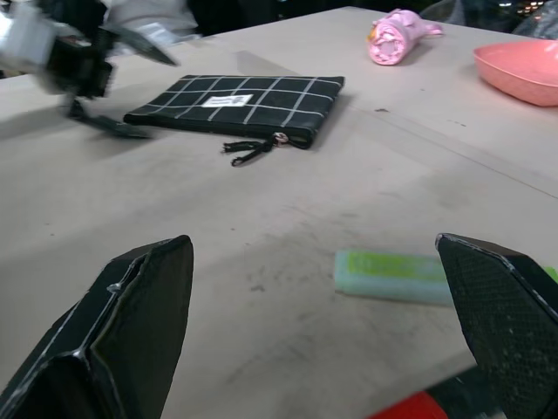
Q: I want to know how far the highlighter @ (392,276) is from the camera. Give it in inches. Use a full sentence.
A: The camera is separated from the highlighter @ (392,276) by 7.0 inches.
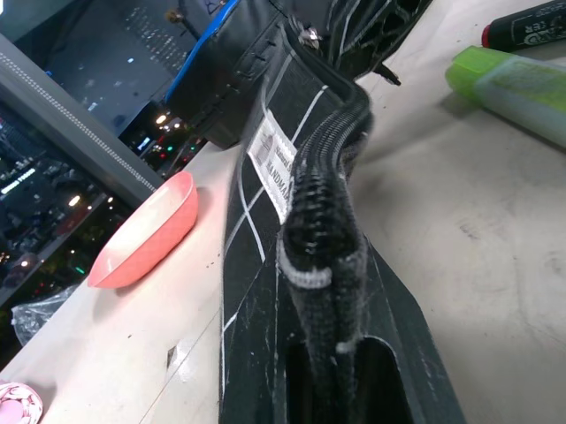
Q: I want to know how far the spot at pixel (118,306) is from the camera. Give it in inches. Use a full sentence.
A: The camera is separated from the spot at pixel (118,306) by 13.2 inches.
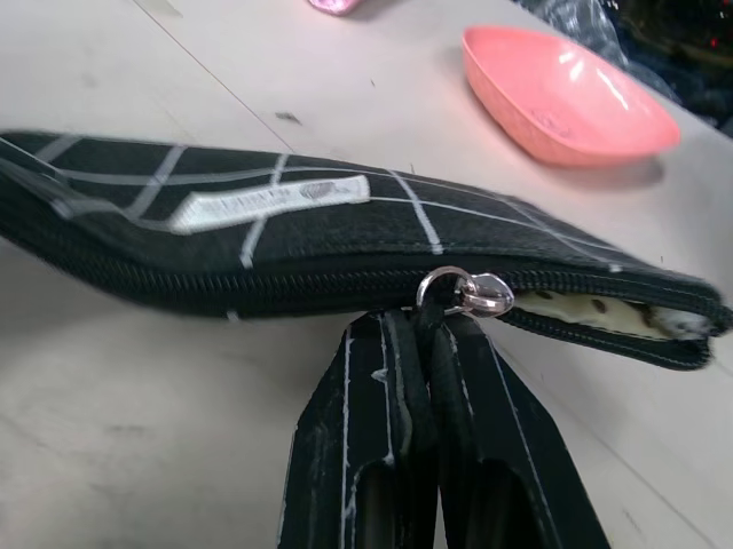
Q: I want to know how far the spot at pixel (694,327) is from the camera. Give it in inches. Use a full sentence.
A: The camera is separated from the spot at pixel (694,327) by 3.8 inches.
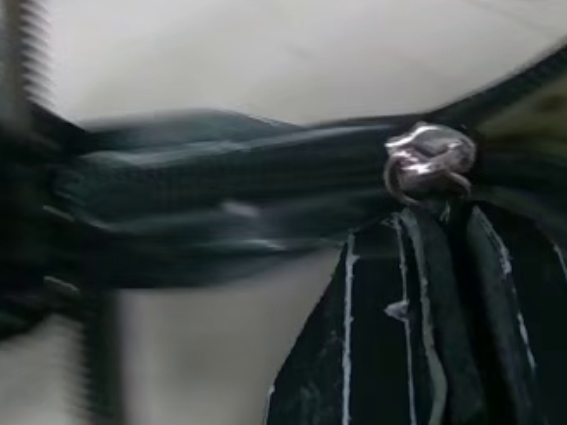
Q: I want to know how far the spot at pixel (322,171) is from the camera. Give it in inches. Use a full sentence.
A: The camera is separated from the spot at pixel (322,171) by 3.8 inches.
